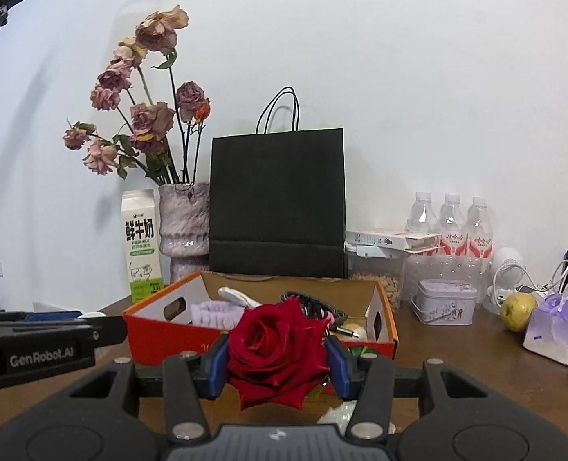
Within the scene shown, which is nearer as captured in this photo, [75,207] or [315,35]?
[315,35]

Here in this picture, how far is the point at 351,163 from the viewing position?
1.990 ft

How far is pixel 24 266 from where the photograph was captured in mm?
942

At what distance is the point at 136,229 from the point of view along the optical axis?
56.0 cm

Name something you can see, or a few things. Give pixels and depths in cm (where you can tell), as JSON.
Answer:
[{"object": "green apple", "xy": [517, 306], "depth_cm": 38.2}, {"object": "lilac bag", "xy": [556, 335]}, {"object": "tin", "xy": [446, 308], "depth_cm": 45.0}, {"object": "red rose", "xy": [275, 349], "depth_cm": 11.8}]

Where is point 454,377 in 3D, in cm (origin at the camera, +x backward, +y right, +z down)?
(-7.2, 5.1, 4.2)

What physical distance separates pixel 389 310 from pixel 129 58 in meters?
0.62

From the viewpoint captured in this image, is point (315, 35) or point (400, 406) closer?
point (400, 406)

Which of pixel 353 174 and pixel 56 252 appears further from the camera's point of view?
pixel 56 252

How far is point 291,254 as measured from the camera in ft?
1.75

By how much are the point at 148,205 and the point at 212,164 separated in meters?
0.16

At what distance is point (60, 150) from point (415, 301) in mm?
1133

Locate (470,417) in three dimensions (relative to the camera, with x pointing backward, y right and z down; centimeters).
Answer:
(-4.9, 4.3, 4.0)

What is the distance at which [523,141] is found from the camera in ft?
1.63

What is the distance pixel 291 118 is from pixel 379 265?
1.165 feet

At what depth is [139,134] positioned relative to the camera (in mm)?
477

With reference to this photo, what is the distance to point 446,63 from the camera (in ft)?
1.72

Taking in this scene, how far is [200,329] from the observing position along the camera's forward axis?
1.012 feet
